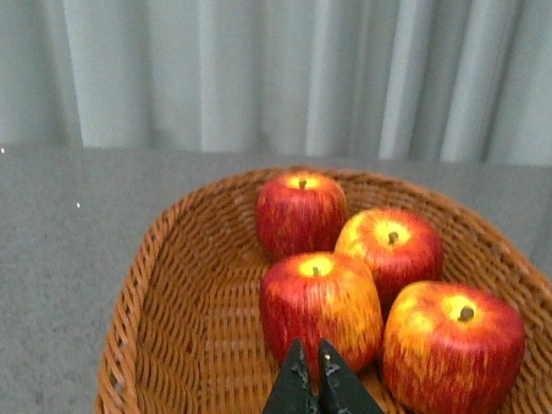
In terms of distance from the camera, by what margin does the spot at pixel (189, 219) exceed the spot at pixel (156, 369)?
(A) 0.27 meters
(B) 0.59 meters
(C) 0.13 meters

C

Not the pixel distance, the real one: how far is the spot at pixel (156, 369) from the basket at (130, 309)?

0.03 meters

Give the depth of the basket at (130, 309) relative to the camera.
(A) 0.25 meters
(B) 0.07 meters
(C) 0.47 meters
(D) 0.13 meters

A

